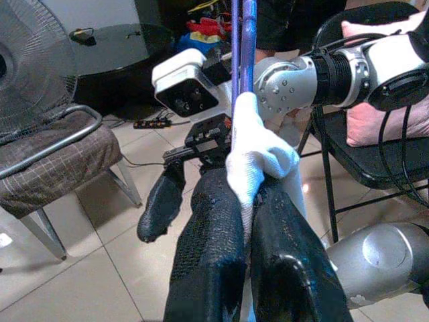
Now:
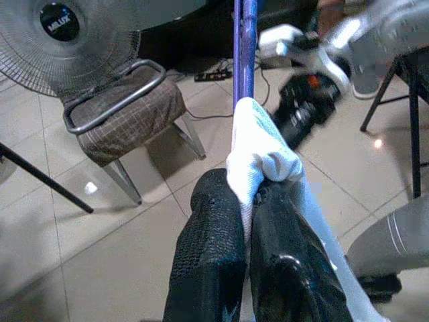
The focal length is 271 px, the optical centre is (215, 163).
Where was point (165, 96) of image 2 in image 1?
[100, 143]
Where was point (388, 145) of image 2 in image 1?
[310, 193]
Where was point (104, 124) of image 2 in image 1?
[27, 171]
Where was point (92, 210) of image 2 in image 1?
[1, 270]
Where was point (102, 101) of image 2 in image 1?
[27, 145]
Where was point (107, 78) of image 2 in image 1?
[35, 121]
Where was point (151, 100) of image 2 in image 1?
[85, 146]
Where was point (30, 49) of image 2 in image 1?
out of view
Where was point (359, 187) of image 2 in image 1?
hidden
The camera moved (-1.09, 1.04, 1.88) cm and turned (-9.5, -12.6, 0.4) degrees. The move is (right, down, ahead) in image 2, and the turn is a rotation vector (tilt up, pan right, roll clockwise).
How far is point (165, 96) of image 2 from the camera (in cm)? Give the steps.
Match in image 1: (100, 143)
Lens distortion: small
With the camera's turn undone = (100, 143) rotated by (9.5, 12.6, -0.4) degrees = (163, 100)
Disparity in y = 100 − 96 = 4 px, too small to triangulate
Depth by eye ≈ 100.1 cm
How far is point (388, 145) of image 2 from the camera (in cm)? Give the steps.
Match in image 1: (310, 193)
Lens distortion: small
With the camera's turn undone = (310, 193) rotated by (9.5, 12.6, -0.4) degrees = (383, 148)
Disparity in x = 383 − 388 = -5 px, too small to triangulate
Depth by eye ≈ 108.8 cm
